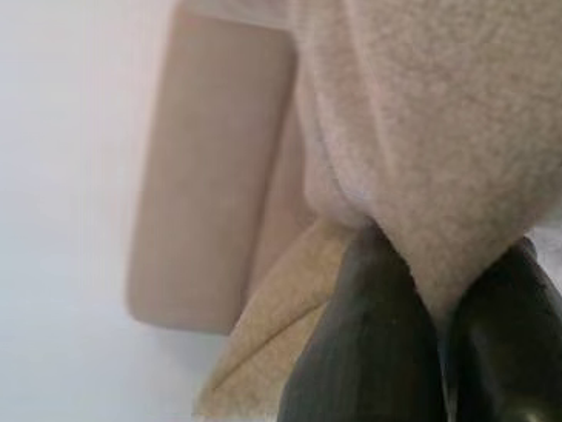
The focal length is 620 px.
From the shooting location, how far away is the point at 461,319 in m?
0.062

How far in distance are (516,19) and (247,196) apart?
0.870 m

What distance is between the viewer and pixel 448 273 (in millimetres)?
61

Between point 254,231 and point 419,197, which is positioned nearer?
point 419,197

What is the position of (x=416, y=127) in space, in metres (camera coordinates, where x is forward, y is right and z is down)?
(0.063, 0.014, -0.009)

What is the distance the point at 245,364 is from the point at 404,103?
0.064 m

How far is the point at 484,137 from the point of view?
0.060 metres

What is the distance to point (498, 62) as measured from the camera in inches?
2.29

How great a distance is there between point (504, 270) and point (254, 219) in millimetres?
875

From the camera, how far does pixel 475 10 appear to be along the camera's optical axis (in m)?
0.058

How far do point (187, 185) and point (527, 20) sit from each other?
2.909 ft

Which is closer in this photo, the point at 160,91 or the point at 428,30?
the point at 428,30

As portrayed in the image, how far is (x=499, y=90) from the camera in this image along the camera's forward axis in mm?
59

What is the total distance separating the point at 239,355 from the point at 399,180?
0.061m

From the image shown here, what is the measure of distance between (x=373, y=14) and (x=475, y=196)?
0.071 ft

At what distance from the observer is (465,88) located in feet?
0.196

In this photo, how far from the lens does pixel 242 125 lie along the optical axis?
0.899m

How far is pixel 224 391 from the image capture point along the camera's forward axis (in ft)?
0.373

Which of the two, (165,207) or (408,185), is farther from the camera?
(165,207)

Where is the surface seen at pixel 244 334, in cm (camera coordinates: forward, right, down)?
(11.6, -0.6, 2.3)

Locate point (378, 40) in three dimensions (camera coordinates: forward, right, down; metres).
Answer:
(0.063, 0.010, -0.018)
